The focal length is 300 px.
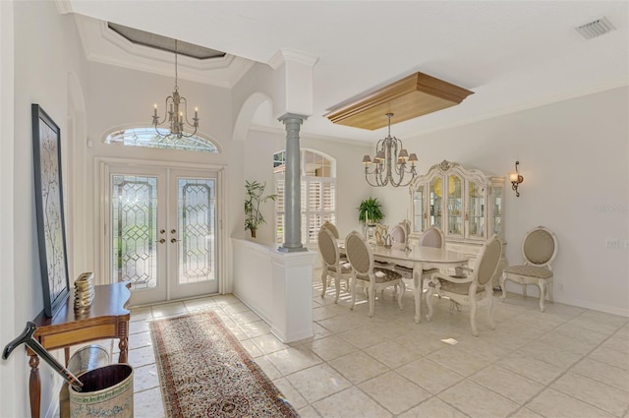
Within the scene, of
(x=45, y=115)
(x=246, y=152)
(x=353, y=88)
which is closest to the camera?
(x=45, y=115)

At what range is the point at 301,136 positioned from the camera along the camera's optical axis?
258 inches

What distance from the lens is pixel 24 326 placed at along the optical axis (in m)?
1.54

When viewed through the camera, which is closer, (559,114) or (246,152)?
(559,114)

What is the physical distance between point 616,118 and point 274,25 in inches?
177

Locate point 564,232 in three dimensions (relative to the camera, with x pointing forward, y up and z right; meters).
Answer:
(4.40, -0.34, 3.64)

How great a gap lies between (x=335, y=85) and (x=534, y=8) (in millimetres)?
2131

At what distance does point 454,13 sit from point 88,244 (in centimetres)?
468

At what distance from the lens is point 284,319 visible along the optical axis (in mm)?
3176

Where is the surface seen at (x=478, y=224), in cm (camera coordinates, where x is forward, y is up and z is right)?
(510, -27, 276)

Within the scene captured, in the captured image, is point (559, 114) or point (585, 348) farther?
point (559, 114)

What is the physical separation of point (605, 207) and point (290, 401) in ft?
15.4

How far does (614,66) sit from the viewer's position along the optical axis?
3.46m

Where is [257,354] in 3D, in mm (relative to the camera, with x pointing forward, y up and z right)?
(2910, -1400, -553)

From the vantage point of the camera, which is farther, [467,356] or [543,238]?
[543,238]

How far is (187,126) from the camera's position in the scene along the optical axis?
4.44 meters

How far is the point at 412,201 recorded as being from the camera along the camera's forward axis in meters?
6.06

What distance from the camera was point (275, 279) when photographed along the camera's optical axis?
336cm

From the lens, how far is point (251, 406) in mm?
2154

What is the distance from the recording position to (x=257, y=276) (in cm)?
394

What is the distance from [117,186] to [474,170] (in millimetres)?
5468

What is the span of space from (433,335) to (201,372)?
7.81ft

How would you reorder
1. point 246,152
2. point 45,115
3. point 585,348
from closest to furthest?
point 45,115 < point 585,348 < point 246,152
